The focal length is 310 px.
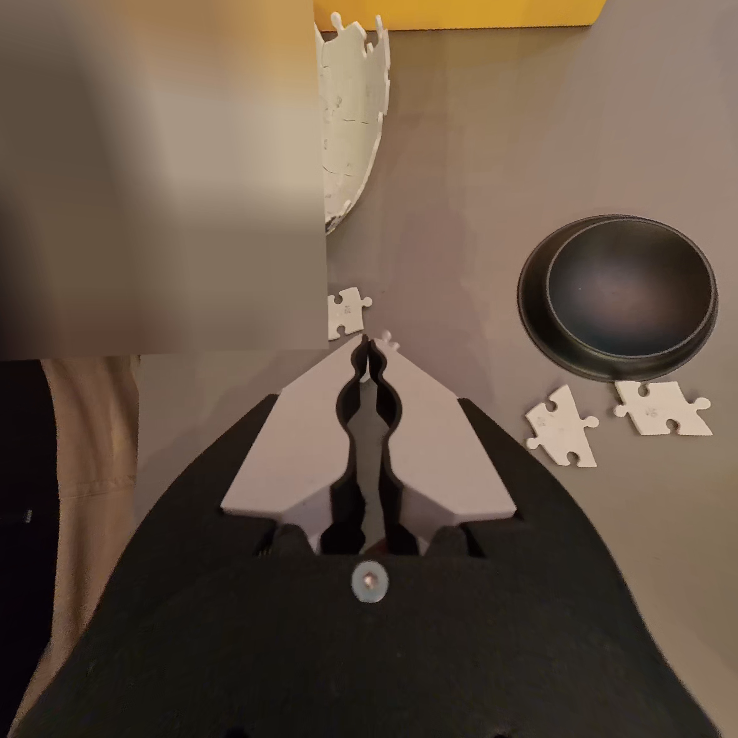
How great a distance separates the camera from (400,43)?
0.690 feet

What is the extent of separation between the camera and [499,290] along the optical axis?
17.3 centimetres

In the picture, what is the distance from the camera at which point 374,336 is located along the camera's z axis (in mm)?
181

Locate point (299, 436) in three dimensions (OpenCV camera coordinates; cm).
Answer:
(-1.8, 1.8, 8.1)

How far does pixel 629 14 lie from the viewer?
0.606ft

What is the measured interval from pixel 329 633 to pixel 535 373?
0.155m

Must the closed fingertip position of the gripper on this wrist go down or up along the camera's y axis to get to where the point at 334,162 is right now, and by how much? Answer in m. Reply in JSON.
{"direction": "up", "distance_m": 0.090}

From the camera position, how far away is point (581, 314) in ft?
0.497

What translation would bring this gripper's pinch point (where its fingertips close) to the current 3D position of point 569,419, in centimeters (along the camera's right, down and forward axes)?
(9.9, 4.0, 0.1)

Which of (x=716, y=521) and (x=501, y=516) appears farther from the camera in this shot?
(x=716, y=521)

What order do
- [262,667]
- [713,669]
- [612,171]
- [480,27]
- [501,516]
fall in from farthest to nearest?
1. [480,27]
2. [612,171]
3. [713,669]
4. [501,516]
5. [262,667]

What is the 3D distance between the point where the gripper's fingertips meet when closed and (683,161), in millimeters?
195

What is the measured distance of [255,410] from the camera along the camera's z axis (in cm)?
9.0

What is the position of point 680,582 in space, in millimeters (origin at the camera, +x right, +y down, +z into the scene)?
(138, 95, 138)

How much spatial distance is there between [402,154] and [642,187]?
13.6 cm

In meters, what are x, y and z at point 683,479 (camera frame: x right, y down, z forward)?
(0.146, 0.051, 0.144)

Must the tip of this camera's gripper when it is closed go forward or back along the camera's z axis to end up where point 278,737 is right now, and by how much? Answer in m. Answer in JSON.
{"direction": "back", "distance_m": 0.116}

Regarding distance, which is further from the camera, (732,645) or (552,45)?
(552,45)

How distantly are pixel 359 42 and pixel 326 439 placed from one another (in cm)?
17.7

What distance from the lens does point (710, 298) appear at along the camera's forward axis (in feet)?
0.467

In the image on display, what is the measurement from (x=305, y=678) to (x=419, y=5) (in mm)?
309

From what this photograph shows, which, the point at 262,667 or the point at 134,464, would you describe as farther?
the point at 134,464

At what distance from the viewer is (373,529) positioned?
0.538 ft

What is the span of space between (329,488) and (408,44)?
285 mm

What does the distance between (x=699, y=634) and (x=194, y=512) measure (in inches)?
8.27

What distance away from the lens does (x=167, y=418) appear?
0.195m

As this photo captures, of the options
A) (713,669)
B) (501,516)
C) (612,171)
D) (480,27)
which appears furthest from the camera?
(480,27)
